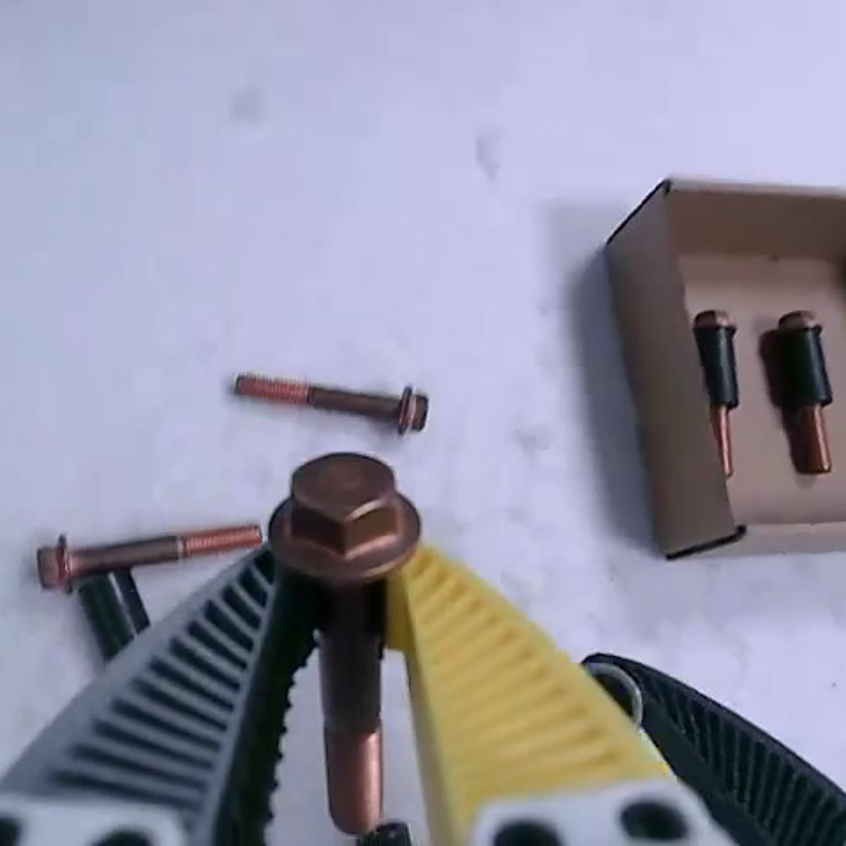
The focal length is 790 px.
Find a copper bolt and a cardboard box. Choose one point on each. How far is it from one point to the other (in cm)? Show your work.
Copper bolt: pixel (60, 564), depth ≈ 26.0 cm
Cardboard box: pixel (746, 251), depth ≈ 37.3 cm
Offset in the image plane ≈ 30.1 cm
Depth offset = 37.3 − 26.0 = 11.3 cm
Straight-line distance = √(offset in the image plane² + depth offset²) = √(30.1² + 11.3²) = 32.2 cm
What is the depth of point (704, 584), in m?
0.326
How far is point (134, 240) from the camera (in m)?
0.313
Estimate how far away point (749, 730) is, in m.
0.178
